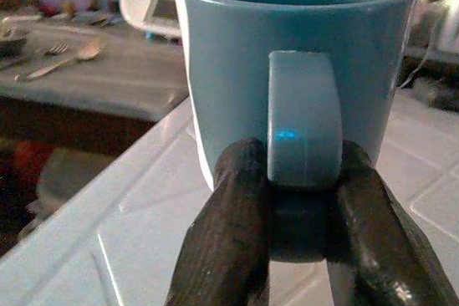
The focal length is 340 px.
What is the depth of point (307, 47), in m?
0.086
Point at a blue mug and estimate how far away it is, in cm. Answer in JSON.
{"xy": [294, 46], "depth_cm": 8.6}
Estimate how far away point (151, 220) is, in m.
0.206
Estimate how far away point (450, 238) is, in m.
0.239
